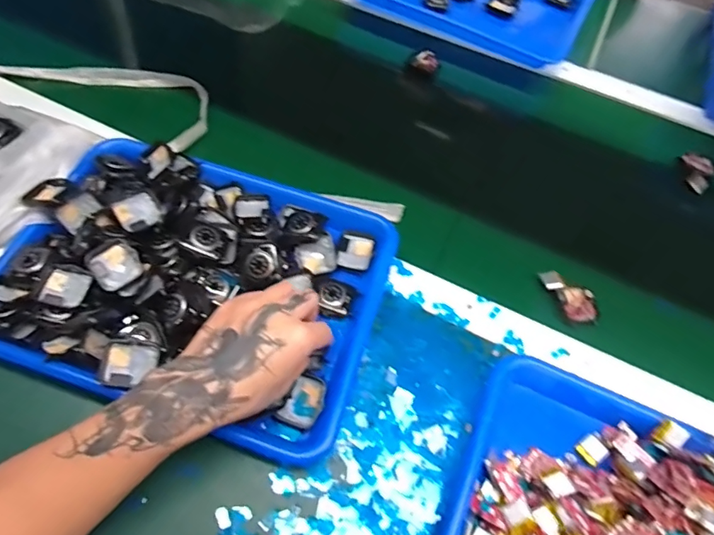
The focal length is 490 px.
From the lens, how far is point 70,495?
0.311 meters

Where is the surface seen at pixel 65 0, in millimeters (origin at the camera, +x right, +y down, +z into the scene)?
(-529, -485, 869)

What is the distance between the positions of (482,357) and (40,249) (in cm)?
41.1

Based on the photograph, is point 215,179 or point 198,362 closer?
point 198,362

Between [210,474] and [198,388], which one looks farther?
[210,474]

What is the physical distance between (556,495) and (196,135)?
495 mm

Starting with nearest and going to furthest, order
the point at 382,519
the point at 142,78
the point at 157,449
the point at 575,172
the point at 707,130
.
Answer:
the point at 157,449 < the point at 382,519 < the point at 142,78 < the point at 707,130 < the point at 575,172

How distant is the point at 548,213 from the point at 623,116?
0.190 meters

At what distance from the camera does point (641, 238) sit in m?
0.784

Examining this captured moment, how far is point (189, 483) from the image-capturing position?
37.6 centimetres

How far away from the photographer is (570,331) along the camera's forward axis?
47.7 centimetres

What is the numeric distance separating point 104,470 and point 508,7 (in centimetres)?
76.4

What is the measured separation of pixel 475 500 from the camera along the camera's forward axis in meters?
0.372

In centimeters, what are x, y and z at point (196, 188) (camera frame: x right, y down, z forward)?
(-16.1, -8.0, 48.8)

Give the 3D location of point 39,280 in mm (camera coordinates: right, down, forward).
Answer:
(-275, 11, 414)

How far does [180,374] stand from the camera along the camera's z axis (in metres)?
0.328

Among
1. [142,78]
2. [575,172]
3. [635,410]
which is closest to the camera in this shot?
[635,410]

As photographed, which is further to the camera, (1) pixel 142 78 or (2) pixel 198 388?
(1) pixel 142 78

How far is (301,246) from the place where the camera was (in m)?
0.482

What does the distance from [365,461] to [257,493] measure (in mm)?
88

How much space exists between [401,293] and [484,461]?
0.549ft

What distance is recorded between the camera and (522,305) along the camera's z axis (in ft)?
1.606

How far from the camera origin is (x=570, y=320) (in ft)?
1.582
